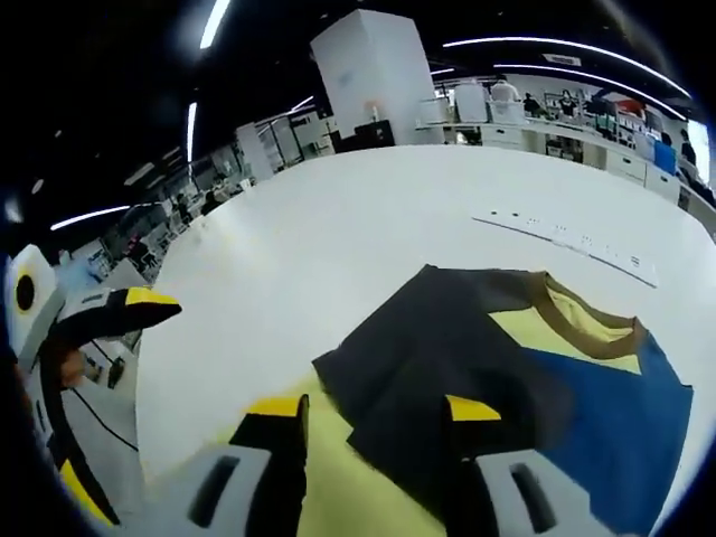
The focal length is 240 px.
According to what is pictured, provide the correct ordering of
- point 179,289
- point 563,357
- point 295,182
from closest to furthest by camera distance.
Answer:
point 563,357 → point 179,289 → point 295,182

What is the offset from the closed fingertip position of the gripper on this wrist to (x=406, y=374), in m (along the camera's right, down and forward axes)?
(0.015, 0.006, 0.028)

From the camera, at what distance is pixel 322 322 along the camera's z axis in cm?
22.5

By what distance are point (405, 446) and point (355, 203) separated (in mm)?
440

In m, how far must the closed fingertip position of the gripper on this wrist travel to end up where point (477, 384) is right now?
0.061

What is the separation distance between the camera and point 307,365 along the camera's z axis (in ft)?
0.622

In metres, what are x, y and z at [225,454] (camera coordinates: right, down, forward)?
(-0.047, 0.055, 0.052)

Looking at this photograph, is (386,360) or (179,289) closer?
(386,360)

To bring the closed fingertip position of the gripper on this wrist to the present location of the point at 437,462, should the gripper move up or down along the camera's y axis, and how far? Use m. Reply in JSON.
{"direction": "down", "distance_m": 0.044}

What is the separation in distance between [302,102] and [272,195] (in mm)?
5136

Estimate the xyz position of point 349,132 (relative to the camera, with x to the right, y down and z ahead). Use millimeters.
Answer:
(-239, -1879, 2430)

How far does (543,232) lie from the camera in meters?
0.245

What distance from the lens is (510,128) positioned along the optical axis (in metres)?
1.342

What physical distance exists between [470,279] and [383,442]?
0.165 m

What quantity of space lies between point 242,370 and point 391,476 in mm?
169

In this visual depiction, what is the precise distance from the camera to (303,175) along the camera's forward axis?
966 mm

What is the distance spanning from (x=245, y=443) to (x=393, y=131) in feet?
8.473

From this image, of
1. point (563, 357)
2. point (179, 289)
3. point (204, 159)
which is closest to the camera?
point (563, 357)

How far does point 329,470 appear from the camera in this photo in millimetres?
116

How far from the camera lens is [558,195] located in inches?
12.35

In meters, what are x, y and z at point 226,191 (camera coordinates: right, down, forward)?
(-3.120, -2.078, 4.183)

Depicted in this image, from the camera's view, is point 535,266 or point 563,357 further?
point 535,266

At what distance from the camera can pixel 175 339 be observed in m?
0.268

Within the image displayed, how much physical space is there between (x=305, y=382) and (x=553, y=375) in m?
0.186

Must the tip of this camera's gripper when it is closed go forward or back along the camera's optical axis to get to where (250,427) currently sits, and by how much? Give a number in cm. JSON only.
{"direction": "back", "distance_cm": 5.6}

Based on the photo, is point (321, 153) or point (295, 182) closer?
point (295, 182)

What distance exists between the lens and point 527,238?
0.801ft
